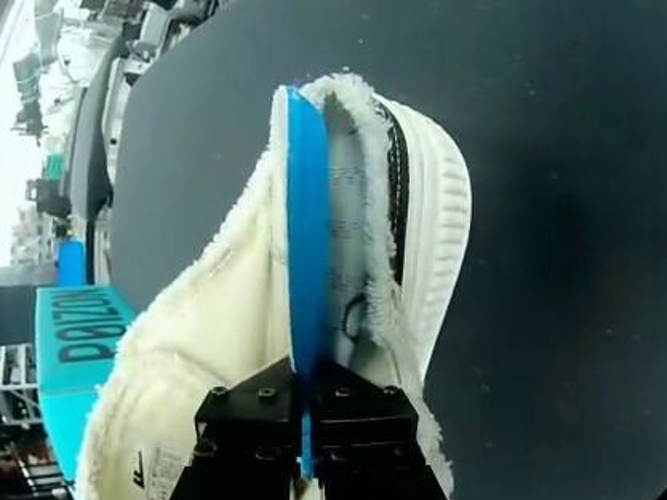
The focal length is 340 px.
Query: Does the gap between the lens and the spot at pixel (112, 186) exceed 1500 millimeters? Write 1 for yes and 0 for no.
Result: 0
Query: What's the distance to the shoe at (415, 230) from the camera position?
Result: 105 millimeters
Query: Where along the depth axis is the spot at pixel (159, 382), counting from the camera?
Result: 102 millimeters
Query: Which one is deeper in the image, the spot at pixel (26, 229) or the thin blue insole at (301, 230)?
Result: The spot at pixel (26, 229)
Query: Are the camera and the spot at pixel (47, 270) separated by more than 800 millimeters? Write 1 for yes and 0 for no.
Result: 1
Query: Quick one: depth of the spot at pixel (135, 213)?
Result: 420 millimeters
